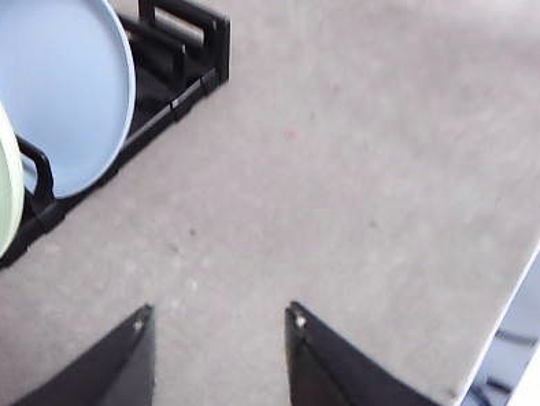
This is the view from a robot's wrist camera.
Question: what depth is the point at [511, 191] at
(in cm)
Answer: 61.3 cm.

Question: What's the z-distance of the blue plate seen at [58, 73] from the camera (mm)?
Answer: 545 mm.

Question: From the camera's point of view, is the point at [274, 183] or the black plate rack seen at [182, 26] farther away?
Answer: The black plate rack seen at [182, 26].

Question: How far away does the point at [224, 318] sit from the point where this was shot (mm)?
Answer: 503 mm.

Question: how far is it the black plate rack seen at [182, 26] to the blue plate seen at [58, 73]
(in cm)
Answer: 20.7 cm.

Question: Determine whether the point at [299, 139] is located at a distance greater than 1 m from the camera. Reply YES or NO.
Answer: NO.

